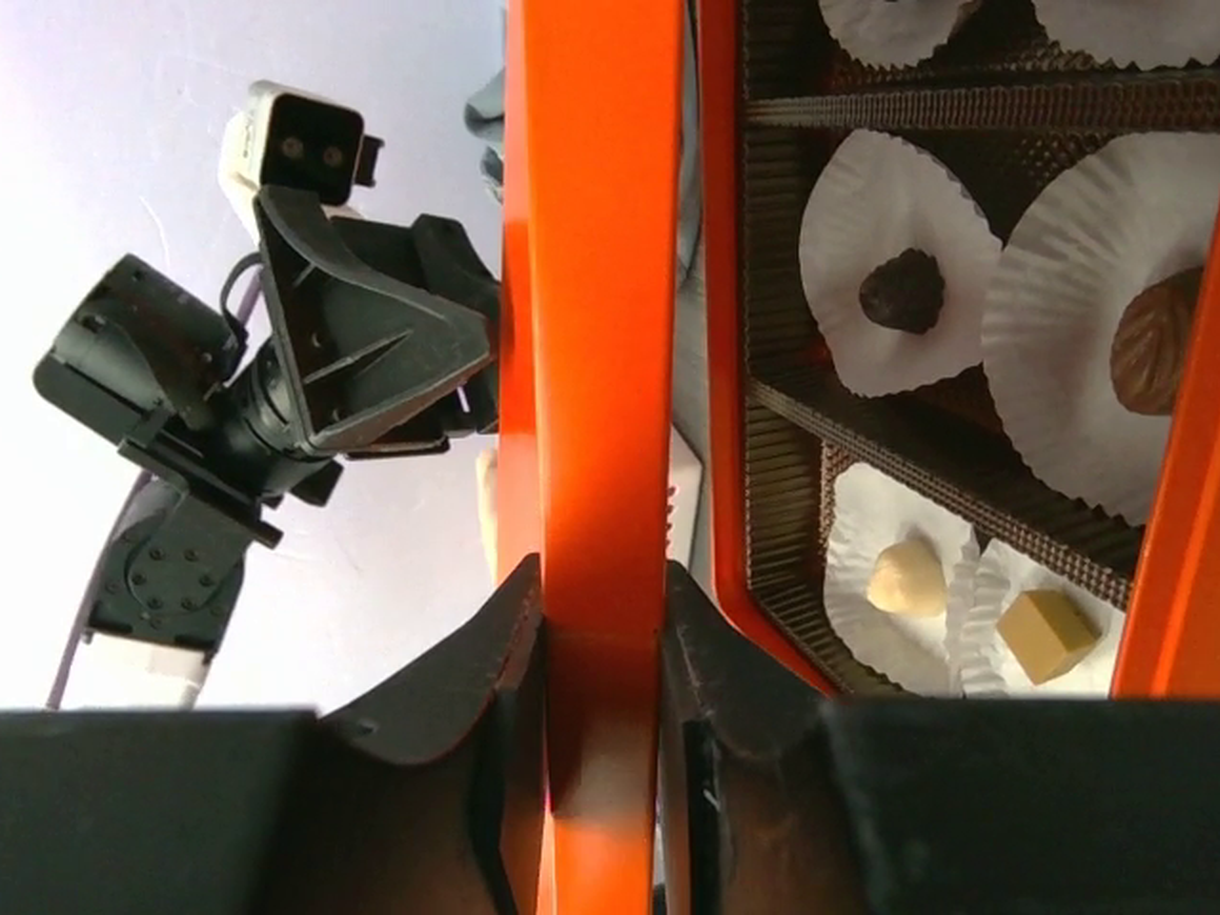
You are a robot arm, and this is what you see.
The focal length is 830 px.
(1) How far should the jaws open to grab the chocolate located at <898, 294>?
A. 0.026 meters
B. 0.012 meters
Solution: A.
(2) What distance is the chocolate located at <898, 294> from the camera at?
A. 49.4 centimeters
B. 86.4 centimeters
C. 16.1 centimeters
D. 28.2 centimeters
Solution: D.
